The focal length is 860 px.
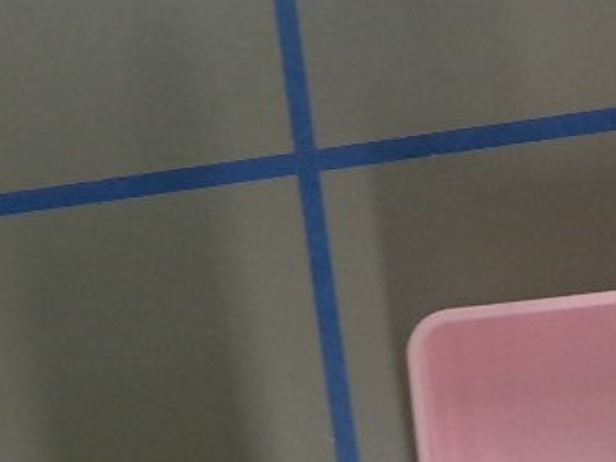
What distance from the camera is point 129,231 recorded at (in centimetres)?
39.5

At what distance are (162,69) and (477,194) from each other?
155 millimetres

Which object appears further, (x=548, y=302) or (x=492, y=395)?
(x=492, y=395)

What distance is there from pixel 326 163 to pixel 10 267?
0.154 metres

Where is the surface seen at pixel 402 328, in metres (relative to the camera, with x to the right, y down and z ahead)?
(0.042, 0.044, 0.386)

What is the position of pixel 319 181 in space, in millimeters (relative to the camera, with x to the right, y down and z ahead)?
(5, -22, 390)

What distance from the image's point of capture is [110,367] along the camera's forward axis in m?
0.394

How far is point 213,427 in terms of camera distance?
391 millimetres

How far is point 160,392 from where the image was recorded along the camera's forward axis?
392 millimetres

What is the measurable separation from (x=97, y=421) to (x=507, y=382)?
18.4cm

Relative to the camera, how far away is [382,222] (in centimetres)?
38.8

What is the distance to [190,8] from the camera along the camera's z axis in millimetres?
395

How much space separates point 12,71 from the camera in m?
0.399

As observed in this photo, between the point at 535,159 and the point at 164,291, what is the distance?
177mm

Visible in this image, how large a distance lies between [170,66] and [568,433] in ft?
0.793

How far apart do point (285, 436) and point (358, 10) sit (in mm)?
196

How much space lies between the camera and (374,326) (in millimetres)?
387

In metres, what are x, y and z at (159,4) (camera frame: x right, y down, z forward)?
(-0.069, -0.105, 0.396)

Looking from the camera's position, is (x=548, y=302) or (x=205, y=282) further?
(x=205, y=282)

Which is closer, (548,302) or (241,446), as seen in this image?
(548,302)

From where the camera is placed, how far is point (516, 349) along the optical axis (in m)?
0.380
